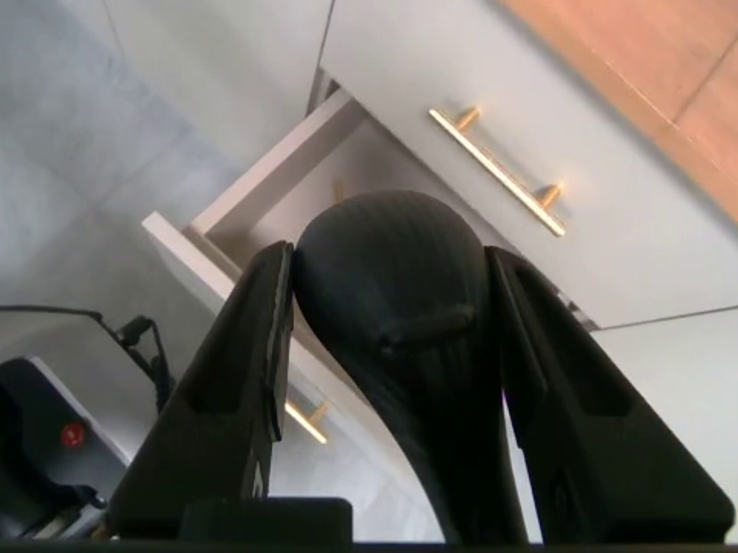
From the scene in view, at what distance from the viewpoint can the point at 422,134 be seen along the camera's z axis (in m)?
0.433

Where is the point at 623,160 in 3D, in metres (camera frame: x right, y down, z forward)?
(0.159, -0.073, 0.316)

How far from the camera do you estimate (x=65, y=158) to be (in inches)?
38.61

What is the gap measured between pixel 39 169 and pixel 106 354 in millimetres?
487

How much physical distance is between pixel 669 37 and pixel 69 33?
3.681ft

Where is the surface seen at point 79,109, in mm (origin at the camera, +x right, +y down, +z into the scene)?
(-596, -343, 1000)

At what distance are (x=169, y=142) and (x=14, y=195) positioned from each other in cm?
31.4

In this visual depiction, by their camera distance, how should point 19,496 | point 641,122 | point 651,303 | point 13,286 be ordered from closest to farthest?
point 641,122 < point 651,303 < point 19,496 < point 13,286

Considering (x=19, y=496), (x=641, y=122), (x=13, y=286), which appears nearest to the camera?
(x=641, y=122)

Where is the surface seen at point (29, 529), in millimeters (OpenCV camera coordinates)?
(-455, 340, 650)

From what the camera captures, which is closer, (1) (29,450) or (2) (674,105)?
(2) (674,105)

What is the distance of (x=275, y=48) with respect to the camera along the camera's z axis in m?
0.490

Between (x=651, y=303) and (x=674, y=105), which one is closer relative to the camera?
(x=674, y=105)

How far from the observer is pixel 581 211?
37.5 cm

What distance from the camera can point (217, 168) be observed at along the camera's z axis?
3.436 ft

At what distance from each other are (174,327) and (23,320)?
297mm

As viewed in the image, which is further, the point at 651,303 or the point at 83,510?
the point at 83,510

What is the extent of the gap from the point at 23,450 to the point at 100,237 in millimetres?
442

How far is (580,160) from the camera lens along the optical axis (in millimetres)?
338

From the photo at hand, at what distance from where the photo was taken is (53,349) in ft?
2.330

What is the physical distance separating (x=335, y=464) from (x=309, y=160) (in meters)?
0.641

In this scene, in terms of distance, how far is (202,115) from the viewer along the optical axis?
0.805 m

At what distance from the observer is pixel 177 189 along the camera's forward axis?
3.362ft
